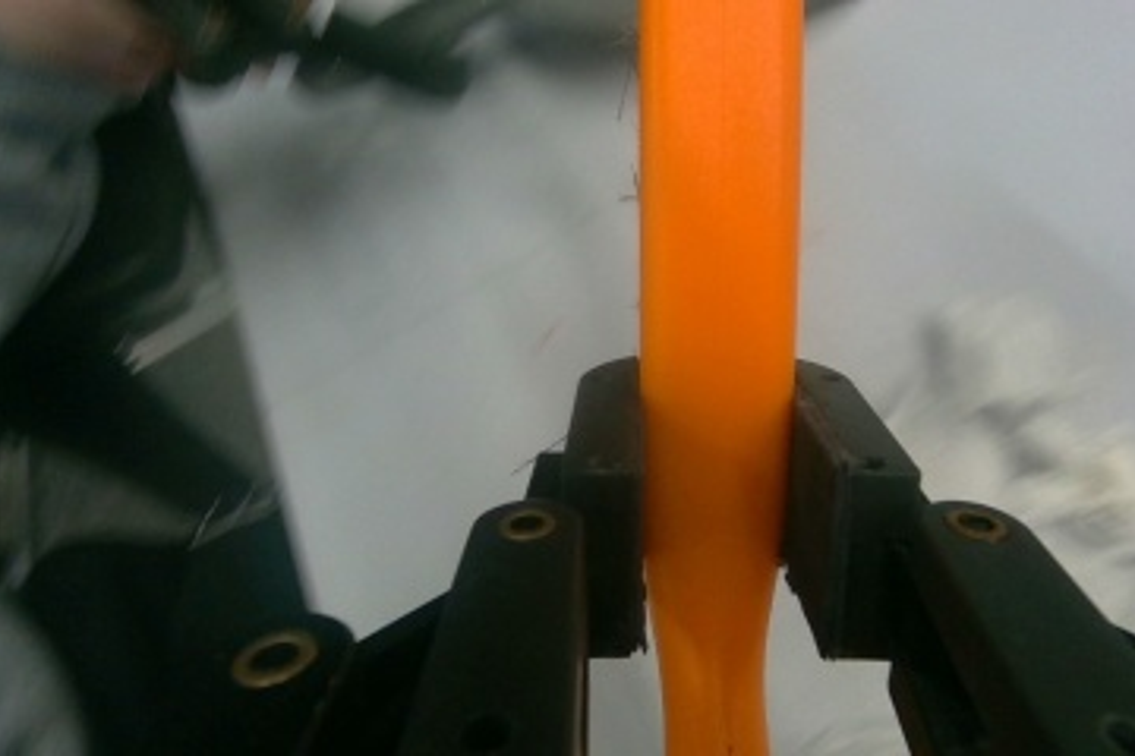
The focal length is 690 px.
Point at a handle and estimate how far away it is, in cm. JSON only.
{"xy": [723, 237], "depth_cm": 8.7}
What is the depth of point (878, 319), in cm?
23.6
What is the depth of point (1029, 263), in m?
0.231
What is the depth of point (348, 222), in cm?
31.0
